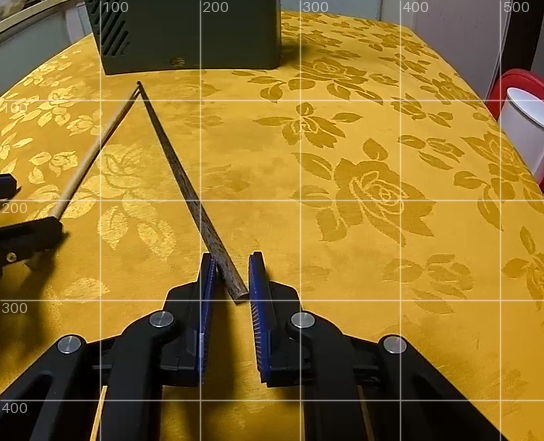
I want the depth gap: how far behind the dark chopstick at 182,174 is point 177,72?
3.9 in.
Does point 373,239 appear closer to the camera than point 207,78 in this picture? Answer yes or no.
Yes.
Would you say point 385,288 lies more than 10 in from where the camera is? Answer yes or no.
No.
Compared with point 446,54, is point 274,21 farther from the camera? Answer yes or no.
No.
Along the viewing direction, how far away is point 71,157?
7.3 in.
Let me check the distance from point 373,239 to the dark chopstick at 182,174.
4.5 in.
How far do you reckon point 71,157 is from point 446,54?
34.1 in.
